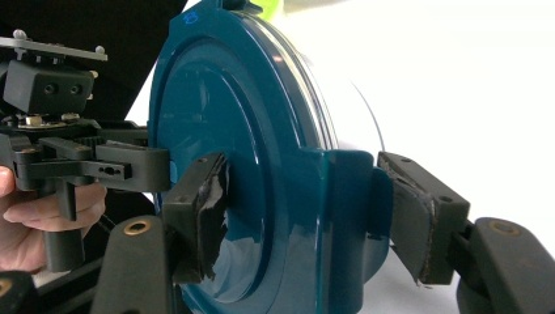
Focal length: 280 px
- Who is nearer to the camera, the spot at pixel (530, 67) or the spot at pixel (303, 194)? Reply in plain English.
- Of the spot at pixel (303, 194) and the spot at pixel (530, 67), the one nearer the lens is the spot at pixel (303, 194).
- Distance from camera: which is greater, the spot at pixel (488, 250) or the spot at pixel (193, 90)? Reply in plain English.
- From the camera's viewpoint, the farther of the spot at pixel (488, 250) and the spot at pixel (193, 90) is the spot at pixel (193, 90).
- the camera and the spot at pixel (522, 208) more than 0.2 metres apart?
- no
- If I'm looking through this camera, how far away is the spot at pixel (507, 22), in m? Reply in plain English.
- In camera coordinates, the spot at pixel (507, 22) has a depth of 0.153 metres.
